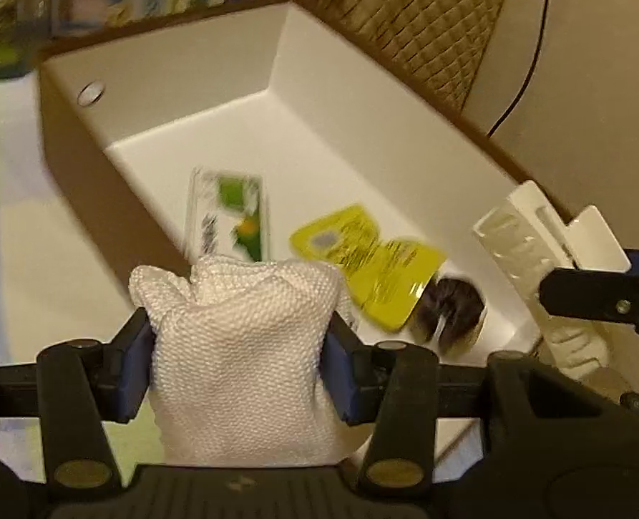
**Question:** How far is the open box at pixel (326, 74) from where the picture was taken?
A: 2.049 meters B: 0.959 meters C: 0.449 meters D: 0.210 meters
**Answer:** C

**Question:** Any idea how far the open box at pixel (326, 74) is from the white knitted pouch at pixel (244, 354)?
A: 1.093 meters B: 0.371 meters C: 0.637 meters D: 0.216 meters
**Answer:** B

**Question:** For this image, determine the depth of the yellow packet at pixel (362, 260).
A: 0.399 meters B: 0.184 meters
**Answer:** A

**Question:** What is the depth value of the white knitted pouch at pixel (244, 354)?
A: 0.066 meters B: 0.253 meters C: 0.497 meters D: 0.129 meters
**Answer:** D

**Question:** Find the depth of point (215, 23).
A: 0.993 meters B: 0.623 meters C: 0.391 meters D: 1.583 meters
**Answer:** C

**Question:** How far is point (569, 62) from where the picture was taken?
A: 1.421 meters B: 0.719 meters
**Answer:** B

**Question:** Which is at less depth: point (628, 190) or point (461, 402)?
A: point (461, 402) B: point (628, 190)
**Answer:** A

